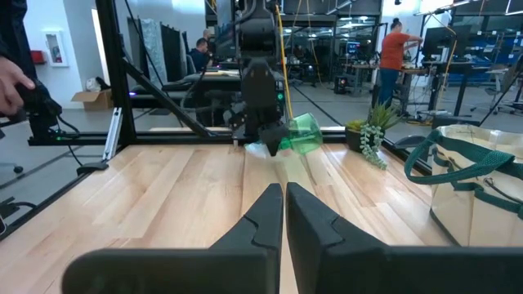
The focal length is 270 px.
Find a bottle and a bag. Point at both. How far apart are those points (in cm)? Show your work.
Bottle: pixel (296, 134), depth ≈ 56.8 cm
Bag: pixel (483, 184), depth ≈ 28.4 cm
Difference across the image ≈ 17.8 cm
Depth difference = 56.8 - 28.4 = 28.4 cm
Distance = √(difference across the image² + depth difference²) = √(17.8² + 28.4²) = 33.5 cm
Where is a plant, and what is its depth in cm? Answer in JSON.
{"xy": [375, 130], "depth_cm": 65.4}
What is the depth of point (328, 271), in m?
0.06
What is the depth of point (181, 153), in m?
0.70
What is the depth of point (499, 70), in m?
4.64
